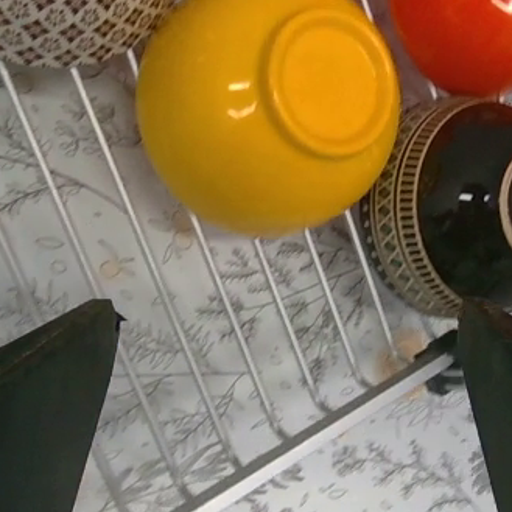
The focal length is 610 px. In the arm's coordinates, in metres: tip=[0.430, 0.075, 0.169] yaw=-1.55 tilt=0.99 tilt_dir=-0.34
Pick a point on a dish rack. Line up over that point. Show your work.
Dish rack: pixel (203, 363)
Where the gripper would land: (137, 282)
Offset right in the picture ≈ 0.032 m
Offset up in the picture ≈ -0.041 m
Picture right, in the arm's axes = (cos(yaw), sin(yaw)) = (cos(-1.55), sin(-1.55)) = (0.021, -1.000)
Picture up, in the arm's axes = (-sin(yaw), cos(yaw)) = (1.000, 0.021)
Move = offset right × picture right + offset up × picture up = 0.032 × (0.021, -1.000) + (-0.041) × (1.000, 0.021) = (-0.040, -0.033) m
Goal = tip + move = (0.430, 0.075) + (-0.040, -0.033) = (0.390, 0.042) m
Length of the move = √((-0.040)² + (-0.033)²) = 0.052 m
Lined up before moving (within 0.02 m)? 0.052 ≥ 0.02, so no
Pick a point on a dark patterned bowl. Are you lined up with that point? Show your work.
Dark patterned bowl: pixel (475, 210)
Where the gripper would land: (137, 282)
Offset right in the picture ≈ 0.113 m
Offset up in the picture ≈ 0.031 m
Picture right, in the arm's axes = (cos(yaw), sin(yaw)) = (cos(-1.55), sin(-1.55)) = (0.021, -1.000)
Picture up, in the arm's axes = (-sin(yaw), cos(yaw)) = (1.000, 0.021)
Move = offset right × picture right + offset up × picture up = 0.113 × (0.021, -1.000) + 0.031 × (1.000, 0.021) = (0.033, -0.112) m
Goal = tip + move = (0.430, 0.075) + (0.033, -0.112) = (0.463, -0.037) m
Length of the move = √(0.033² + (-0.112)²) = 0.117 m
Lined up (within 0.02 m)? 0.117 ≥ 0.02, so no
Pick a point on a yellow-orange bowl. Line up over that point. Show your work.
Yellow-orange bowl: pixel (268, 98)
Where the gripper would land: (137, 282)
Offset right in the picture ≈ 0.018 m
Offset up in the picture ≈ 0.066 m
Picture right, in the arm's axes = (cos(yaw), sin(yaw)) = (cos(-1.55), sin(-1.55)) = (0.021, -1.000)
Picture up, in the arm's axes = (-sin(yaw), cos(yaw)) = (1.000, 0.021)
Move = offset right × picture right + offset up × picture up = 0.018 × (0.021, -1.000) + 0.066 × (1.000, 0.021) = (0.066, -0.017) m
Goal = tip + move = (0.430, 0.075) + (0.066, -0.017) = (0.496, 0.058) m
Length of the move = √(0.066² + (-0.017)²) = 0.068 m
Lined up before moving (within 0.02 m)? 0.068 ≥ 0.02, so no
